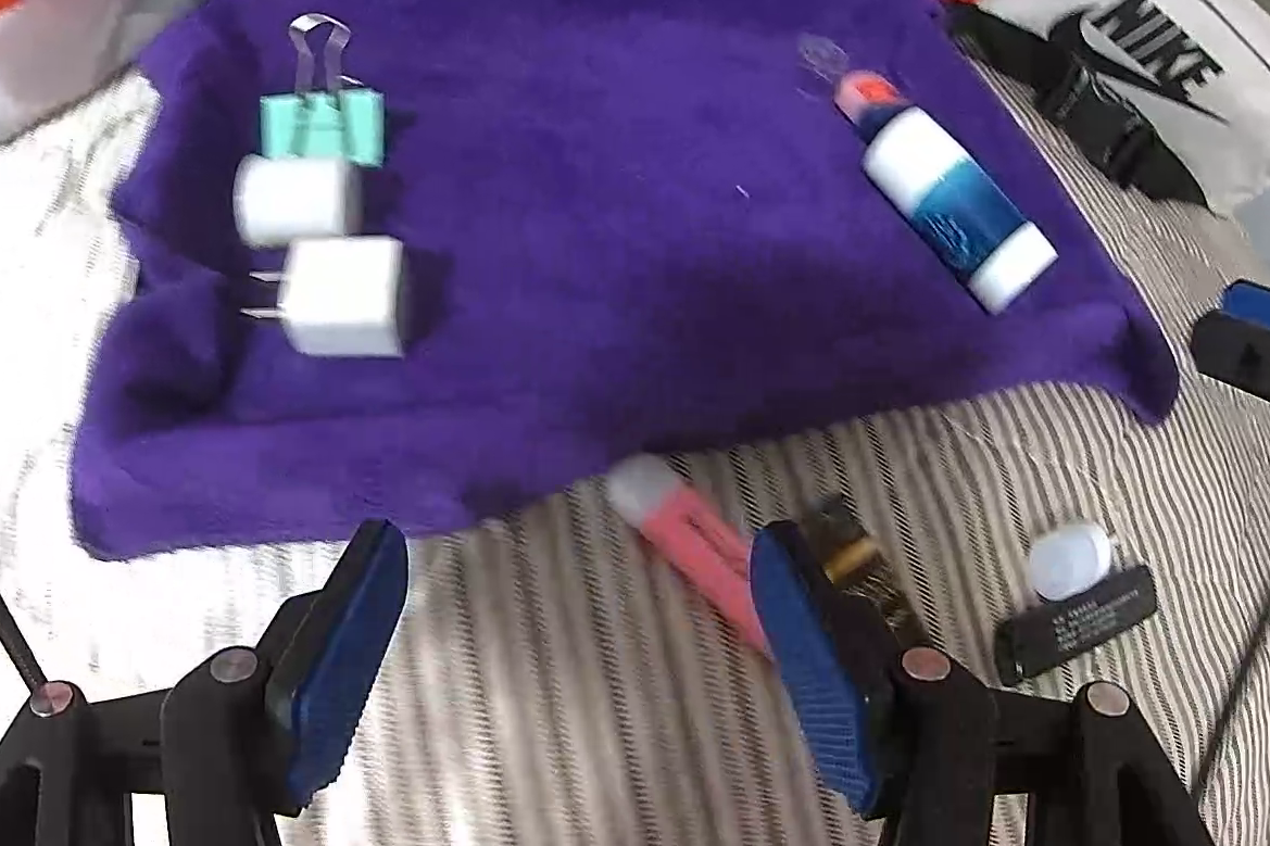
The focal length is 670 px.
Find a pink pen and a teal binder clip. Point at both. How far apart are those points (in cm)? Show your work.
Pink pen: at (689, 547), depth ≈ 15.9 cm
Teal binder clip: at (322, 124), depth ≈ 20.7 cm
Difference across the image ≈ 17.2 cm
Depth difference = 20.7 − 15.9 = 4.8 cm
Straight-line distance = √(difference across the image² + depth difference²) = √(17.2² + 4.8²) = 17.9 cm
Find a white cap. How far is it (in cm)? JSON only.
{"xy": [1069, 560], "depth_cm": 15.7}
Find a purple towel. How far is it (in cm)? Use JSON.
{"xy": [591, 216], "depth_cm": 21.6}
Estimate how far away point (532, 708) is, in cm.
14.6
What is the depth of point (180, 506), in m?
0.14
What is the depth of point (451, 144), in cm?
22.6
